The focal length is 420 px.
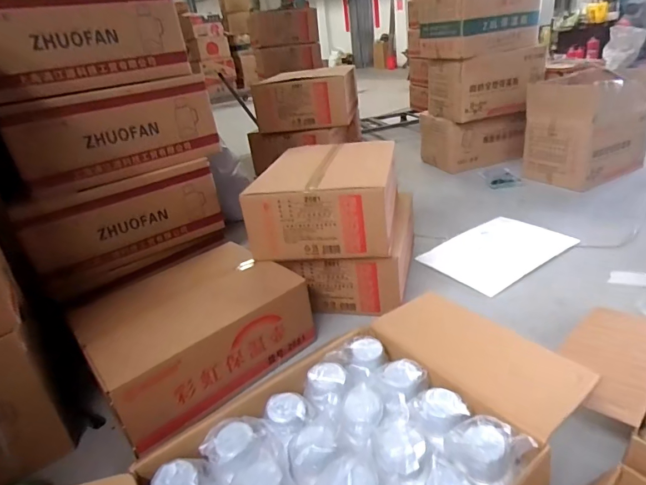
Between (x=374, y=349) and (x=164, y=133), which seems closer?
(x=374, y=349)

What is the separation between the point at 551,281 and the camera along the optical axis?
1725 mm

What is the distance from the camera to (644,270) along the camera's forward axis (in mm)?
1696

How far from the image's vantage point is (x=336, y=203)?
1.467m

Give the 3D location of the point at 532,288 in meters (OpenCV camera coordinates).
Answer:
(0.878, 0.190, 1.721)

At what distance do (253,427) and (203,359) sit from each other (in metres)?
0.405

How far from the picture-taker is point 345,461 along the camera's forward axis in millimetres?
863

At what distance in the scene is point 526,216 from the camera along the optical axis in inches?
97.78

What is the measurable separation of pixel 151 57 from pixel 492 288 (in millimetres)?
1737

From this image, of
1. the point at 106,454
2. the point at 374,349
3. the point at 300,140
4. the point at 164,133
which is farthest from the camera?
the point at 300,140

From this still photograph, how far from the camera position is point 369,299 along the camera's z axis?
5.424 ft

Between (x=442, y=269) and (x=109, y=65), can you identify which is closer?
(x=109, y=65)

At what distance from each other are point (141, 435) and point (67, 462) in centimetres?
33.8

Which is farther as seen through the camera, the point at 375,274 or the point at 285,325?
the point at 375,274

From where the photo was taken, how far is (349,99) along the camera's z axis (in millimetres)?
2400

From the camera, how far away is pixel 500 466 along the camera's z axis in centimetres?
81.0

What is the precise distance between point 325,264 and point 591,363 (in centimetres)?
91.2

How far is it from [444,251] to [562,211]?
34.55 inches

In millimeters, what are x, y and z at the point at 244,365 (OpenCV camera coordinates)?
(-256, 399, 1383)

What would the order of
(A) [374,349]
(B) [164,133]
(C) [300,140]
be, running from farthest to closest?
(C) [300,140] > (B) [164,133] > (A) [374,349]

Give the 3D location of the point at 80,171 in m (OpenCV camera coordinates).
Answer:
(-0.826, -0.244, 1.443)

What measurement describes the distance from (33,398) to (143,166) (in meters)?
0.825

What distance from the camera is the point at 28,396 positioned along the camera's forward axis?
121.9cm
